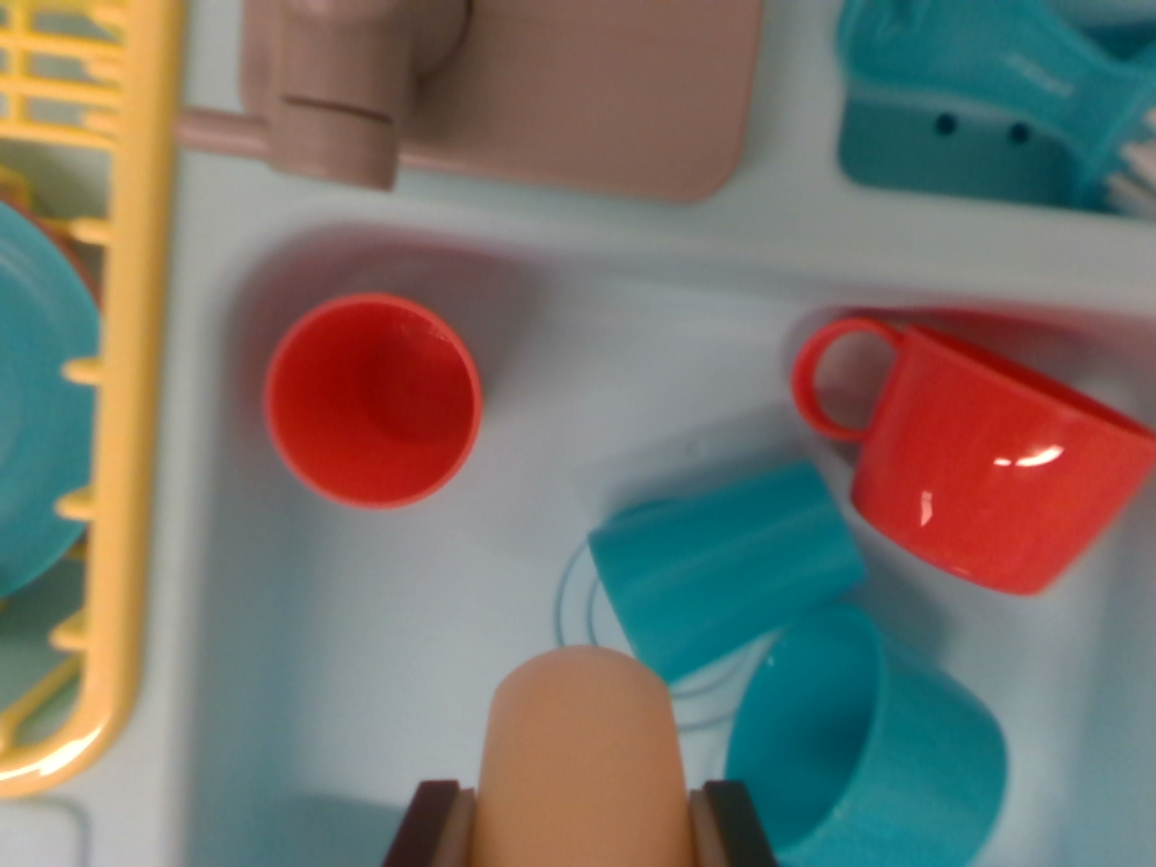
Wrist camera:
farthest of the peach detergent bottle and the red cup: the red cup
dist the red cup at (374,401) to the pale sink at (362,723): 80 mm
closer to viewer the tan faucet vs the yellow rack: the tan faucet
